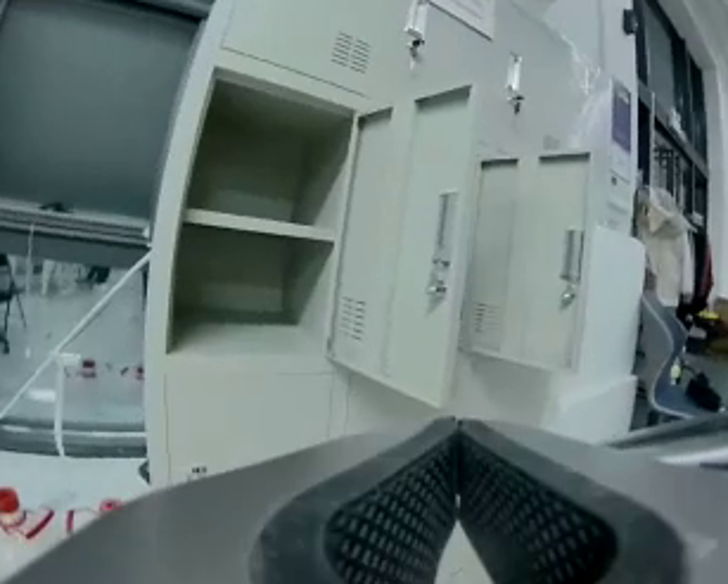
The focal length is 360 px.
The camera is separated from the lockers seen at x=404, y=276 by 49.8 cm.
When point x=684, y=243 and point x=278, y=34 are compared by distance to the camera, the closer is point x=278, y=34.
A string stretched from the lockers seen at x=404, y=276 to point x=195, y=93 would measure 40.8 cm.
From the viewpoint of this photo, point x=193, y=300 is 91.1 cm away.
The photo places point x=641, y=58 at a depth of 244.1 cm.
The z-distance from the camera to point x=195, y=93 is 47.7 cm.
The z-distance from the camera to point x=240, y=300 is 96.0 cm.
In this image, the depth of point x=634, y=81 is roughly 183.4 cm.
